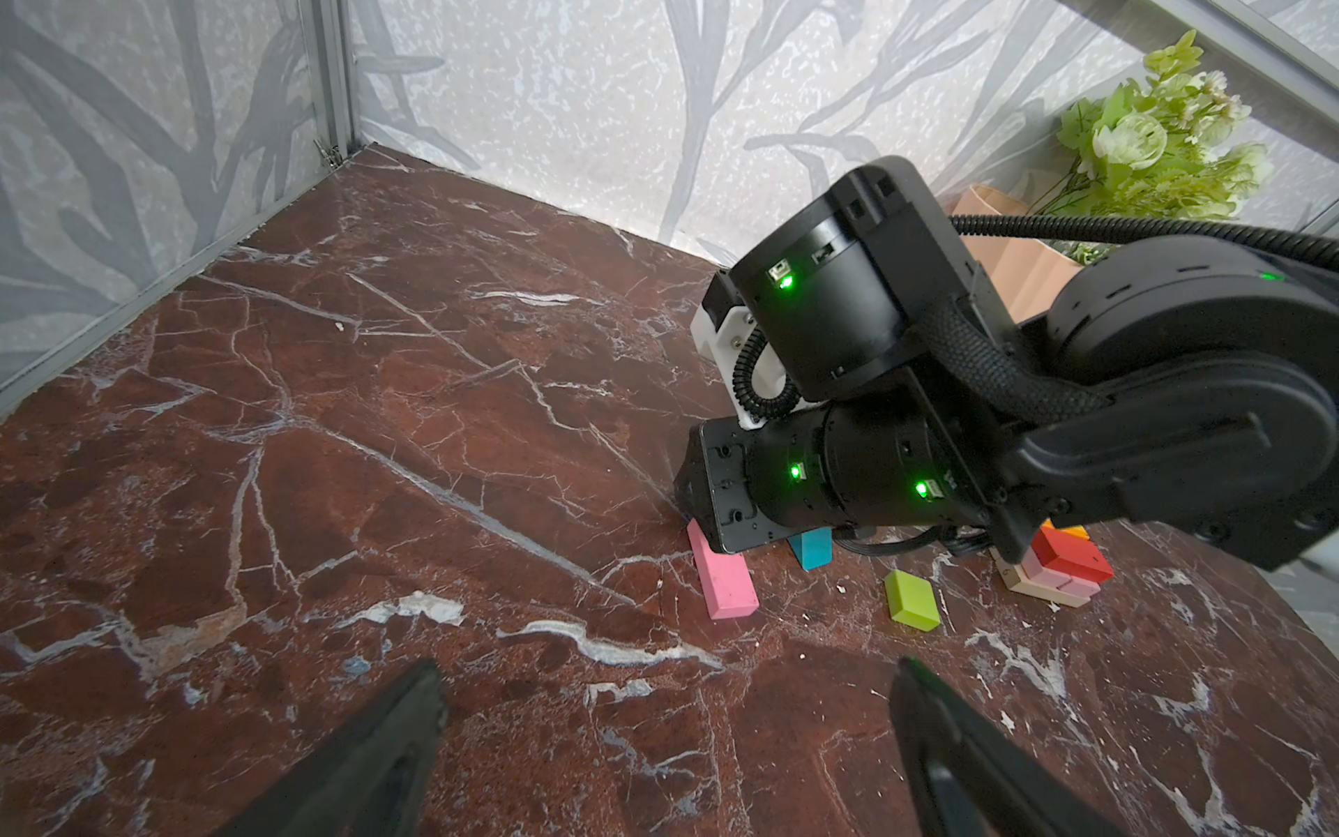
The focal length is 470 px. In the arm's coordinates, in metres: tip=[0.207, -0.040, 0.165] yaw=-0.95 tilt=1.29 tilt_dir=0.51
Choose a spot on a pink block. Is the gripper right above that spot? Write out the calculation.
Pink block: at (722, 570)
Spot straight below the gripper: (533, 823)
Offset right in the image: about 0.094 m
Offset up in the image: about 0.117 m
Image right, in the arm's axes = (cos(yaw), sin(yaw)) = (cos(-0.95), sin(-0.95)) = (0.582, -0.813)
Image up, in the arm's axes = (-sin(yaw), cos(yaw)) = (0.813, 0.582)
Move = offset right * image right + offset up * image up = 0.094 * (0.582, -0.813) + 0.117 * (0.813, 0.582) = (0.150, -0.008) m
New position = tip + move = (0.207, -0.040) + (0.150, -0.008) = (0.357, -0.048) m
Length of the move = sqrt(0.150^2 + (-0.008)^2) = 0.150 m
Lined up (within 0.02 m)? 0.150 >= 0.02, so no
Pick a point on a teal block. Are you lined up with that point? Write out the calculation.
Teal block: at (816, 550)
Spot straight below the gripper: (533, 823)
Offset right in the image: about 0.174 m
Offset up in the image: about 0.149 m
Image right, in the arm's axes = (cos(yaw), sin(yaw)) = (cos(-0.95), sin(-0.95)) = (0.582, -0.813)
Image up, in the arm's axes = (-sin(yaw), cos(yaw)) = (0.813, 0.582)
Move = offset right * image right + offset up * image up = 0.174 * (0.582, -0.813) + 0.149 * (0.813, 0.582) = (0.222, -0.055) m
New position = tip + move = (0.207, -0.040) + (0.222, -0.055) = (0.429, -0.095) m
Length of the move = sqrt(0.222^2 + (-0.055)^2) = 0.229 m
Lined up (within 0.02 m)? 0.229 >= 0.02, so no
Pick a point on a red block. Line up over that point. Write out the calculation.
Red block: at (1067, 553)
Spot straight below the gripper: (533, 823)
Offset right in the image: about 0.391 m
Offset up in the image: about 0.165 m
Image right, in the arm's axes = (cos(yaw), sin(yaw)) = (cos(-0.95), sin(-0.95)) = (0.582, -0.813)
Image up, in the arm's axes = (-sin(yaw), cos(yaw)) = (0.813, 0.582)
Move = offset right * image right + offset up * image up = 0.391 * (0.582, -0.813) + 0.165 * (0.813, 0.582) = (0.362, -0.222) m
New position = tip + move = (0.207, -0.040) + (0.362, -0.222) = (0.569, -0.262) m
Length of the move = sqrt(0.362^2 + (-0.222)^2) = 0.425 m
Lined up before the move (within 0.02 m)? 0.425 >= 0.02, so no
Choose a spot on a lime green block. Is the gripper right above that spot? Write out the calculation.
Lime green block: at (913, 608)
Spot straight below the gripper: (533, 823)
Offset right in the image: about 0.240 m
Offset up in the image: about 0.114 m
Image right, in the arm's axes = (cos(yaw), sin(yaw)) = (cos(-0.95), sin(-0.95)) = (0.582, -0.813)
Image up, in the arm's axes = (-sin(yaw), cos(yaw)) = (0.813, 0.582)
Move = offset right * image right + offset up * image up = 0.240 * (0.582, -0.813) + 0.114 * (0.813, 0.582) = (0.232, -0.129) m
New position = tip + move = (0.207, -0.040) + (0.232, -0.129) = (0.439, -0.169) m
Length of the move = sqrt(0.232^2 + (-0.129)^2) = 0.265 m
Lined up (within 0.02 m)? 0.265 >= 0.02, so no
